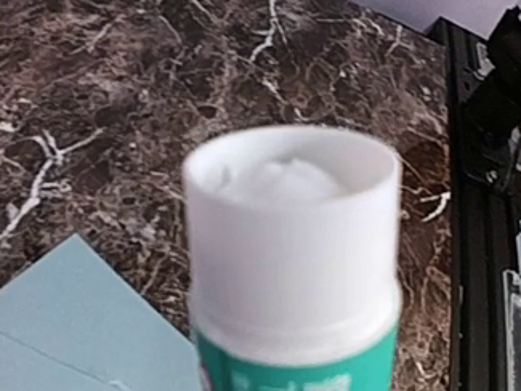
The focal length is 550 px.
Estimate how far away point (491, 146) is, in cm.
56.7
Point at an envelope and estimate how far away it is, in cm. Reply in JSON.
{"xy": [71, 348], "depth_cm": 29.7}
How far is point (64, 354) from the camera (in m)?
0.292
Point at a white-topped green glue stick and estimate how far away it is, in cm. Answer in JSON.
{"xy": [292, 205], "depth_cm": 4.2}
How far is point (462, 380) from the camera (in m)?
0.385
